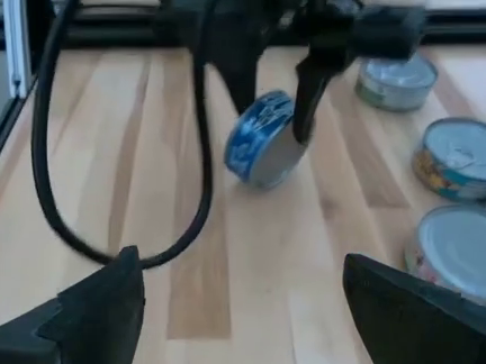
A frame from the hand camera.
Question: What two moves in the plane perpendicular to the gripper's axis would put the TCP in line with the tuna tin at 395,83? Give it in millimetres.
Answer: Move 189 millimetres to the right and 39 millimetres up.

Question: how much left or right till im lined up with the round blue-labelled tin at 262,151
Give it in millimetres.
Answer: About 28 millimetres to the right.

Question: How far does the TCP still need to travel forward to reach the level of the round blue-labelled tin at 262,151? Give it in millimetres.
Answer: 194 millimetres along the approach axis.

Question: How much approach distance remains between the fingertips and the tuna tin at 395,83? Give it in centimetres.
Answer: 32.7 centimetres.

